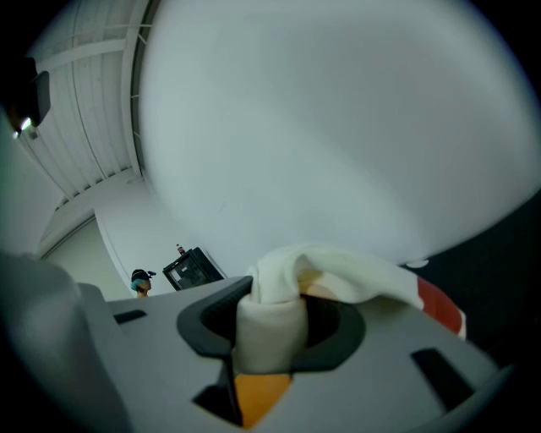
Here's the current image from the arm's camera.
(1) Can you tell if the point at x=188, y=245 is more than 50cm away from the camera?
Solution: Yes
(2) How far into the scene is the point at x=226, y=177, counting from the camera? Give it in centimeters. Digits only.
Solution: 31.2
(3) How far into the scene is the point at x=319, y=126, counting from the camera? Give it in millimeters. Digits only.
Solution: 153
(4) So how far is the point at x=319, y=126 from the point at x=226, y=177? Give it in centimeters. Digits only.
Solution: 24.4
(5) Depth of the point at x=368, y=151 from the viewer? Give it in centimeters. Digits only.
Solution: 13.4
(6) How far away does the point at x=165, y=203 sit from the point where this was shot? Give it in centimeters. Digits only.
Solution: 114.9
